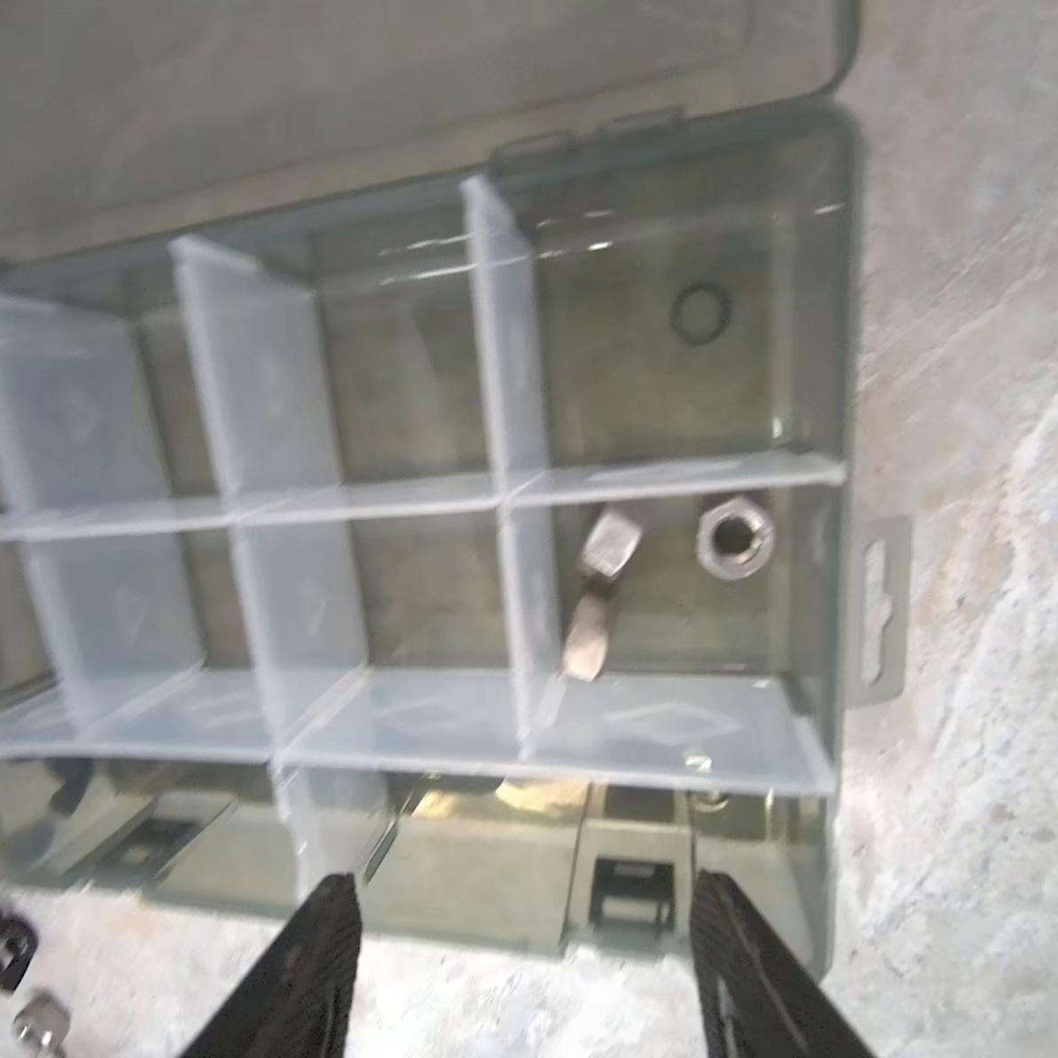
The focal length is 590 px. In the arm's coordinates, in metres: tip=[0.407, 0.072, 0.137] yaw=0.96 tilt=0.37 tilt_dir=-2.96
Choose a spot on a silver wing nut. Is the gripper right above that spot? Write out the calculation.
Silver wing nut: pixel (590, 648)
Spot straight below the gripper: (594, 687)
Offset right in the picture ≈ -0.001 m
Offset up in the picture ≈ 0.012 m
Picture right, in the arm's axes = (cos(yaw), sin(yaw)) = (cos(0.96), sin(0.96)) = (0.574, 0.819)
Picture up, in the arm's axes = (-sin(yaw), cos(yaw)) = (-0.819, 0.574)
Move = offset right × picture right + offset up × picture up = -0.001 × (0.574, 0.819) + 0.012 × (-0.819, 0.574) = (-0.010, 0.006) m
Goal = tip + move = (0.407, 0.072) + (-0.010, 0.006) = (0.397, 0.078) m
Distance to move = √((-0.010)² + 0.006²) = 0.012 m
Lined up (within 0.02 m)? 0.012 < 0.02, so yes
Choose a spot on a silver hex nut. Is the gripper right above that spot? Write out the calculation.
Silver hex nut: pixel (731, 540)
Spot straight below the gripper: (594, 687)
Offset right in the picture ≈ 0.038 m
Offset up in the picture ≈ 0.040 m
Picture right, in the arm's axes = (cos(yaw), sin(yaw)) = (cos(0.96), sin(0.96)) = (0.574, 0.819)
Picture up, in the arm's axes = (-sin(yaw), cos(yaw)) = (-0.819, 0.574)
Move = offset right × picture right + offset up × picture up = 0.038 × (0.574, 0.819) + 0.040 × (-0.819, 0.574) = (-0.011, 0.054) m
Goal = tip + move = (0.407, 0.072) + (-0.011, 0.054) = (0.396, 0.126) m
Distance to move = √((-0.011)² + 0.054²) = 0.055 m
Lined up (within 0.02 m)? 0.055 ≥ 0.02, so no
